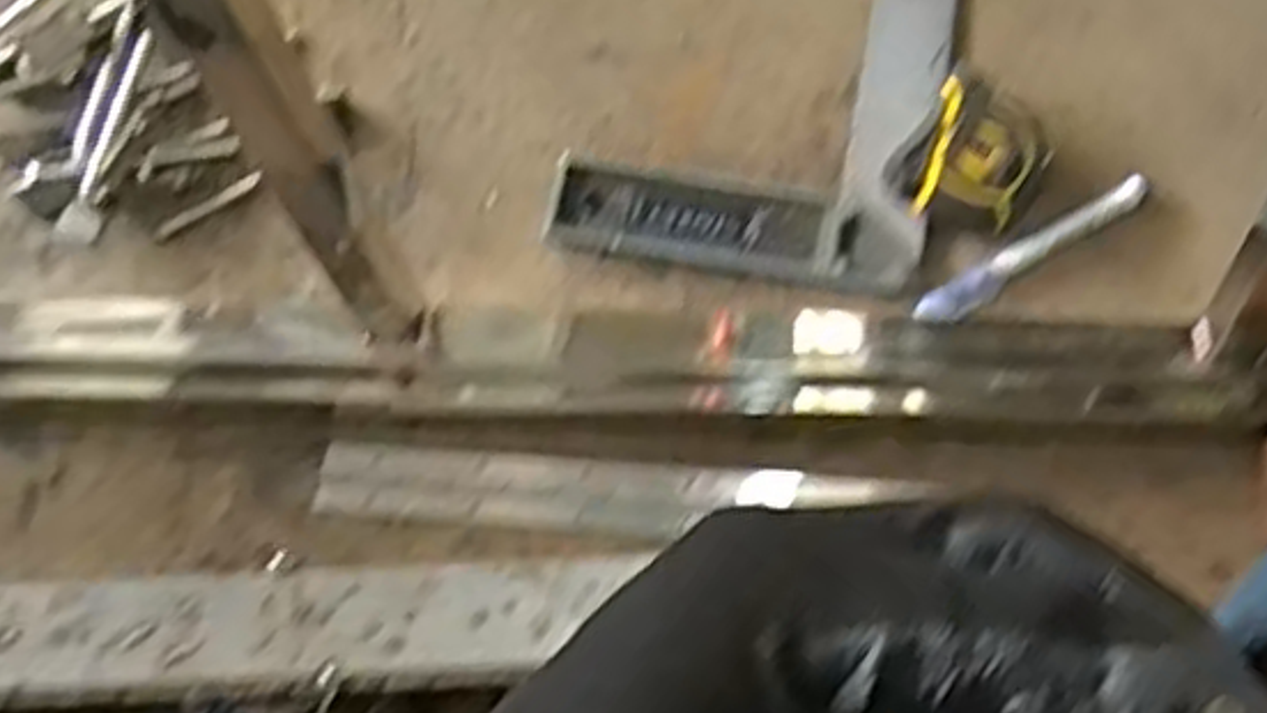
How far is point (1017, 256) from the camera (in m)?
0.666
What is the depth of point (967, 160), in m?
0.657
